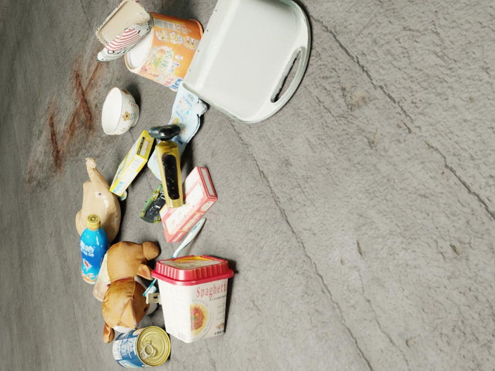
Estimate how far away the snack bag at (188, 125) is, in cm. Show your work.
Opposite edges: (194, 94), (159, 179)
Real span ≈ 18.6 cm
Span in pixels = sqrt((194 - 159)^2 + (179 - 94)^2) = 92 px
Focal length ≈ 520 px
Depth = focal length * real span / span in pixels = 520 * 18.6 / 92 = 105.1 cm
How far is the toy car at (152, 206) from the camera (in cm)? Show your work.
Opposite edges: (160, 184), (149, 222)
Real span ≈ 8.1 cm
Span in pixels = sqrt((160 - 149)^2 + (222 - 184)^2) = 40 px
Depth = focal length * real span / span in pixels = 520 * 8.1 / 40 = 105.3 cm
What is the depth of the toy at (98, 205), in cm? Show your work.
Opposite edges: (93, 158), (79, 234)
Real span ≈ 18.5 cm
Span in pixels = sqrt((93 - 79)^2 + (234 - 158)^2) = 77 px
Depth = focal length * real span / span in pixels = 520 * 18.5 / 77 = 124.9 cm
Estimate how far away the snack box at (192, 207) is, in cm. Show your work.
Opposite edges: (211, 177), (164, 232)
Real span ≈ 13.8 cm
Span in pixels = sqrt((211 - 164)^2 + (232 - 177)^2) = 72 px
Depth = focal length * real span / span in pixels = 520 * 13.8 / 72 = 99.7 cm
